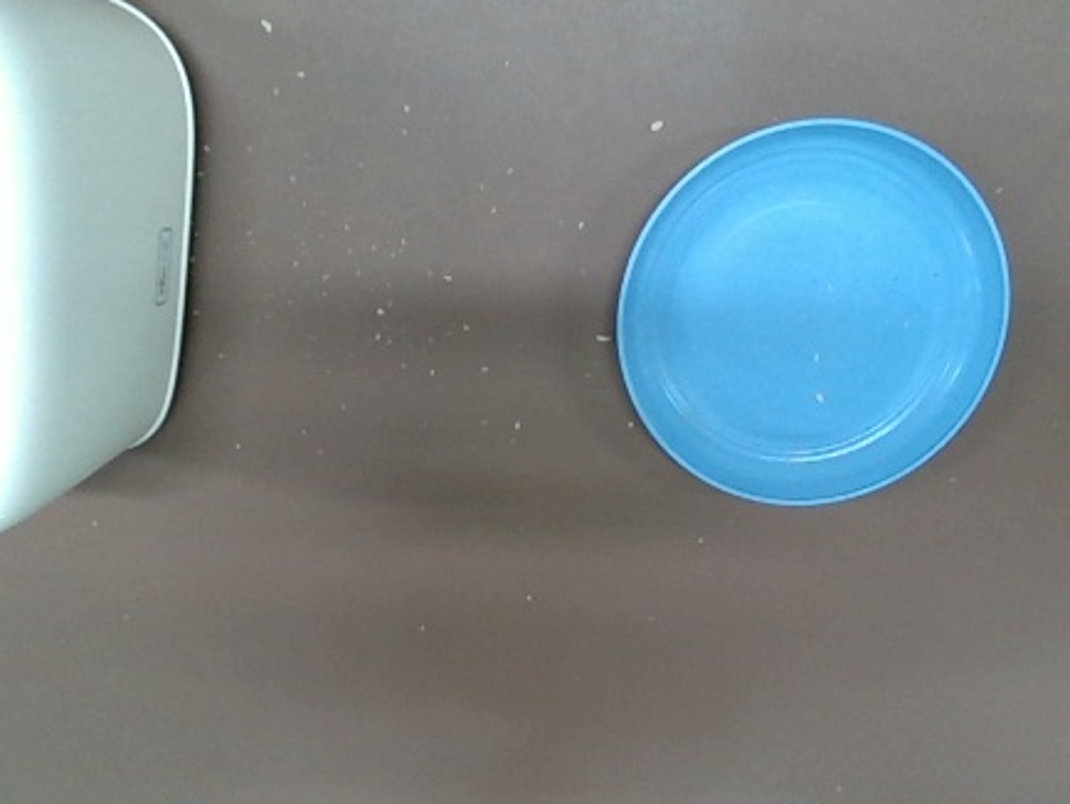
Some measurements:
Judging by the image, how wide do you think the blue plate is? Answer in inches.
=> Around 7.8 inches
